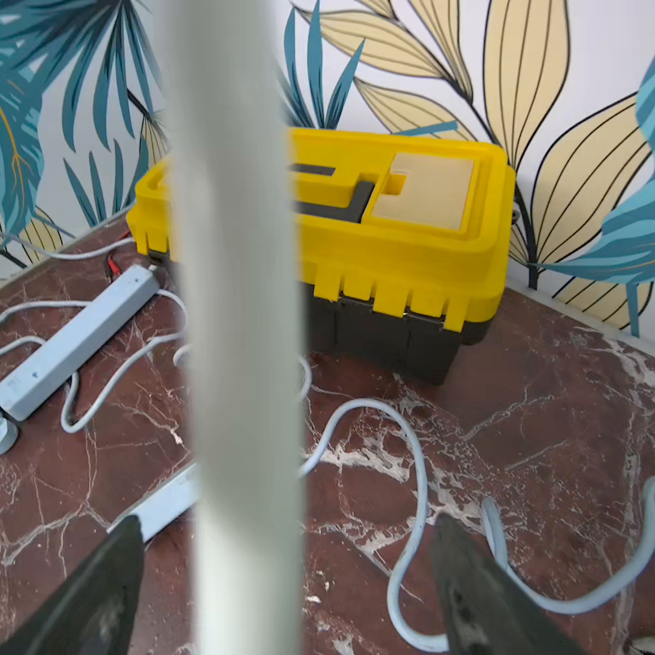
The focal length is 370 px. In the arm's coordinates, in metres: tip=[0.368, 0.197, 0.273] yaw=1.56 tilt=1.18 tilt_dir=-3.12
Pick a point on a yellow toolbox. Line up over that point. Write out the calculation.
Yellow toolbox: at (421, 238)
Where the gripper would land: (313, 620)
Error right in the image ≈ 0.093 m
Error up in the image ≈ 0.199 m
Image right, in the arm's axes = (cos(yaw), sin(yaw)) = (cos(1.56), sin(1.56)) = (0.011, 1.000)
Image up, in the arm's axes = (-sin(yaw), cos(yaw)) = (-1.000, 0.011)
Move = error right × image right + error up × image up = 0.093 × (0.011, 1.000) + 0.199 × (-1.000, 0.011) = (-0.198, 0.095) m
New position = tip + move = (0.368, 0.197) + (-0.198, 0.095) = (0.170, 0.292) m
Distance to move = √((-0.198)² + 0.095²) = 0.220 m
Lined up before moving (within 0.02 m)? 0.220 ≥ 0.02, so no
